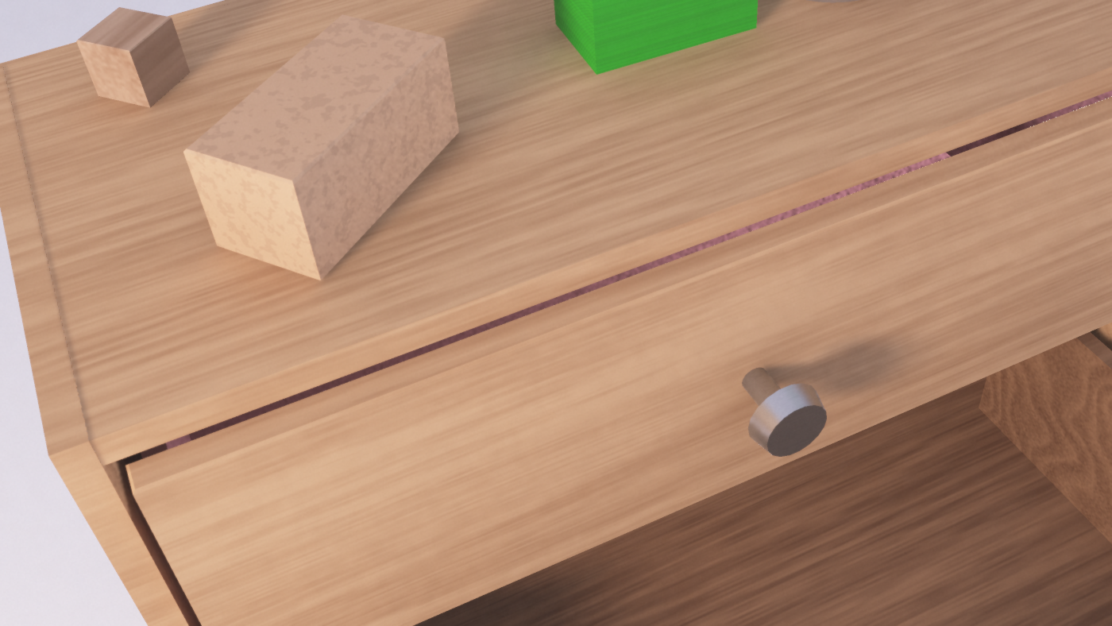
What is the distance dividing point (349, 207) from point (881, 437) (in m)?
0.364

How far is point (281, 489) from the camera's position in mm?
361

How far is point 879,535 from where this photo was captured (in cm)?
60.5

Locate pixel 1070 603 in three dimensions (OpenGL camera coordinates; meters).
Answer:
(0.244, -0.138, -0.571)

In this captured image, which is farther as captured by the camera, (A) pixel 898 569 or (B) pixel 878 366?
(A) pixel 898 569

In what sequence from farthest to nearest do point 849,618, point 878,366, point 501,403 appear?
point 849,618 > point 878,366 > point 501,403

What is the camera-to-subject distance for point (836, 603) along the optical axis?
1.902 feet

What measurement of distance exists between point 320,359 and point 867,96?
0.696 feet

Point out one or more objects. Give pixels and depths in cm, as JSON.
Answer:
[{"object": "cube", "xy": [133, 56], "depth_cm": 43.5}]

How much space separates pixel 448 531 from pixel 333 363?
0.283ft

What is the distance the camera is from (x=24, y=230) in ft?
1.319

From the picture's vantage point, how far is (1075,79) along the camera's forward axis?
0.420 metres

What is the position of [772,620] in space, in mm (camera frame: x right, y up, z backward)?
(104, -148, -575)

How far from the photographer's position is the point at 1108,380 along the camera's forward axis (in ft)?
1.811

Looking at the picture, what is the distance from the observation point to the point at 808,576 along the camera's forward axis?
591mm

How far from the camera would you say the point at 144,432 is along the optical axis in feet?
1.115

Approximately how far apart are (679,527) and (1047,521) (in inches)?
7.28

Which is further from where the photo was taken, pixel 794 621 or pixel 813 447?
pixel 794 621
